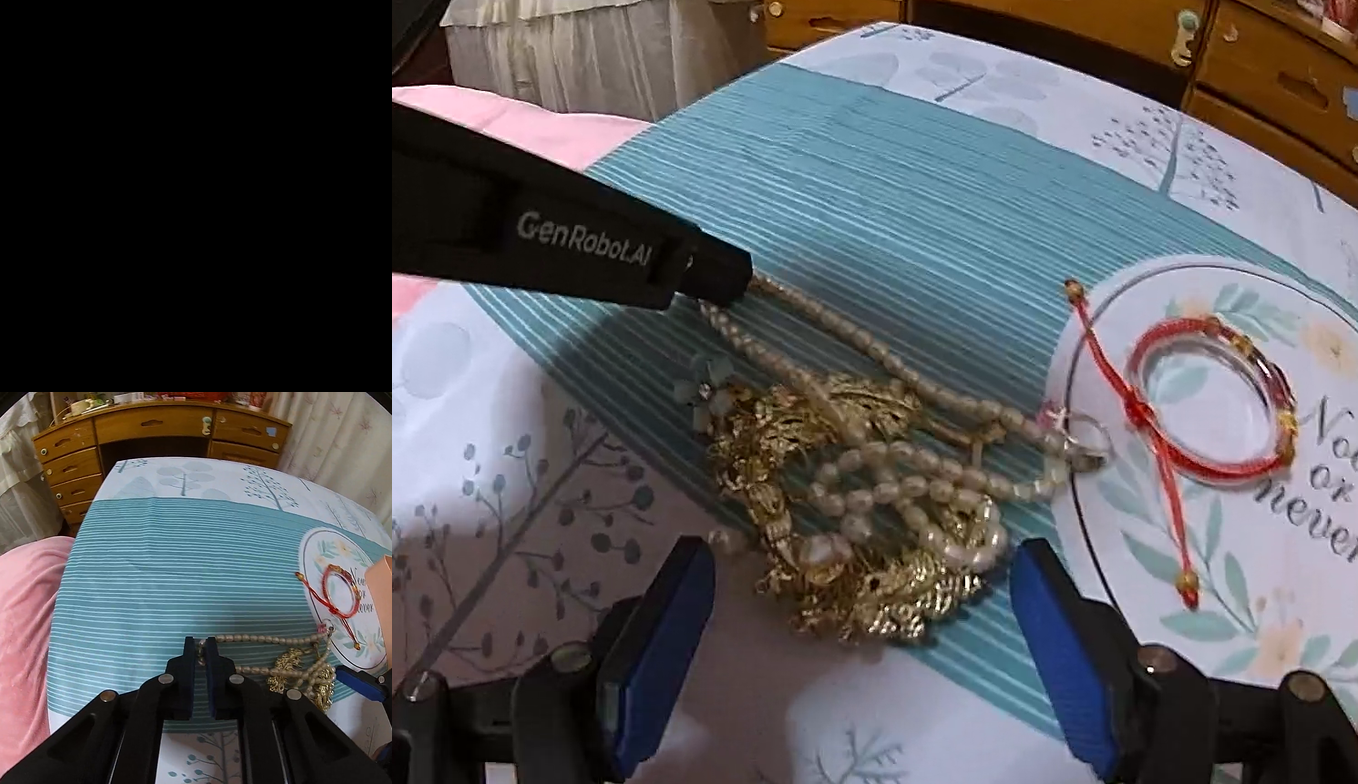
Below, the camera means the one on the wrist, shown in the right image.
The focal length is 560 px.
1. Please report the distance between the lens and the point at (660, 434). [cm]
14.4 centimeters
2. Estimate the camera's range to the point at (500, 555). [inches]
4.7 inches
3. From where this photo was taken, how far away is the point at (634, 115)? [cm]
119.8 centimeters
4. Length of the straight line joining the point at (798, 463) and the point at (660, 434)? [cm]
4.1 centimeters
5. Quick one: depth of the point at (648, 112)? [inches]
45.9 inches
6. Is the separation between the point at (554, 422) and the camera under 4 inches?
no
